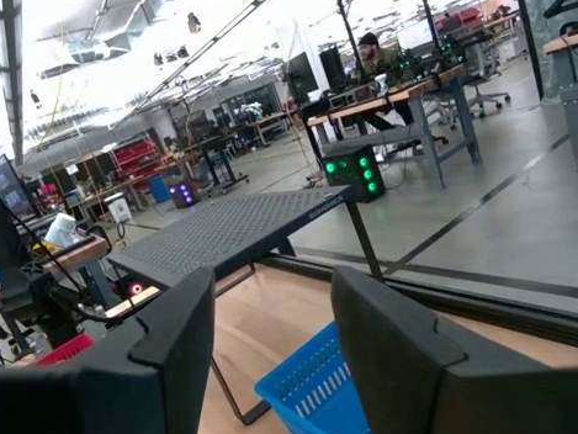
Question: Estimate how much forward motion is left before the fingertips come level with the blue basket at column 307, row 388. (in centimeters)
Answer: 18.3

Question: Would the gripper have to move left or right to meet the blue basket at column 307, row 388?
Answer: right

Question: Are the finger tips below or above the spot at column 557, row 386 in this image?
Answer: above

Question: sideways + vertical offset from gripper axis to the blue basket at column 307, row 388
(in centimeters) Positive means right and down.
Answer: (4.8, 21.4)

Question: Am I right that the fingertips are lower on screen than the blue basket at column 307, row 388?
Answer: no

